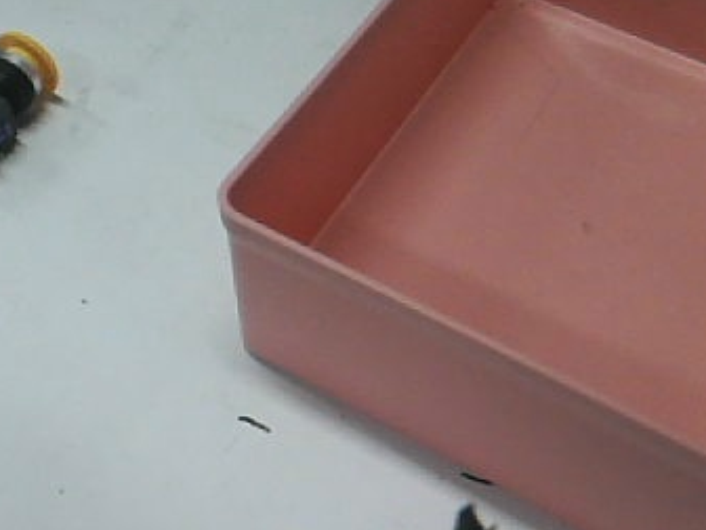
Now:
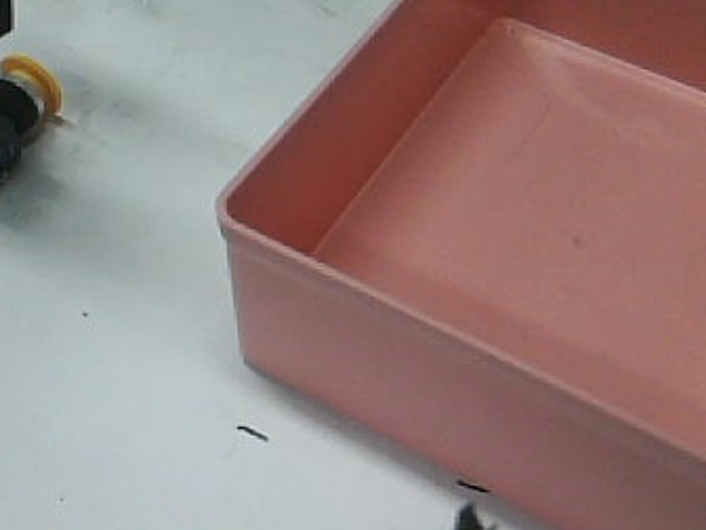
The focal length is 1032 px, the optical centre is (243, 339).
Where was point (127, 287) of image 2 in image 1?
[126, 272]
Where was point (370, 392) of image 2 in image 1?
[374, 384]
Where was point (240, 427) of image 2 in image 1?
[242, 418]
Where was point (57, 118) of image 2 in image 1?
[55, 97]
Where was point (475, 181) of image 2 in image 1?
[482, 163]
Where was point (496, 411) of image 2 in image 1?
[503, 407]
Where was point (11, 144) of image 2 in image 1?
[8, 124]
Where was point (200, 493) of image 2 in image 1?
[201, 485]
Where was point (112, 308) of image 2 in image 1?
[111, 294]
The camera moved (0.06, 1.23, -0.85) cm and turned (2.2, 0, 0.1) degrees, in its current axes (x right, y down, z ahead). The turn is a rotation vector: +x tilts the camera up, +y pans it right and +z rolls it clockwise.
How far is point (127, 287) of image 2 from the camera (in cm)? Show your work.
In image 1: (126, 272)
Lens distortion: small
With the camera's turn undone = (126, 272) rotated by (-2.2, 0, -0.1) degrees = (126, 312)
Disparity in y = 312 - 287 = 25 px
Pixels from centre = 312 - 339 = -27 px
Depth = (focal length * move down - pixels from centre * move ahead) / disparity = (1032 * 1.23 - (-27) * (-0.85)) / 25 = (1269.36 - 22.95) / 25 = 1246.41 / 25 = 49.9 cm
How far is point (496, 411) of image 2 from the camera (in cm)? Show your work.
In image 1: (503, 407)
Lens distortion: small
With the camera's turn undone = (503, 407) rotated by (-2.2, 0, -0.1) degrees = (504, 446)
Disparity in y = 446 - 411 = 35 px
Pixels from centre = 446 - 339 = 107 px
Depth = (focal length * move down - pixels from centre * move ahead) / disparity = (1032 * 1.23 - 107 * (-0.85)) / 35 = (1269.36 - (-90.95)) / 35 = 1360.31 / 35 = 38.9 cm
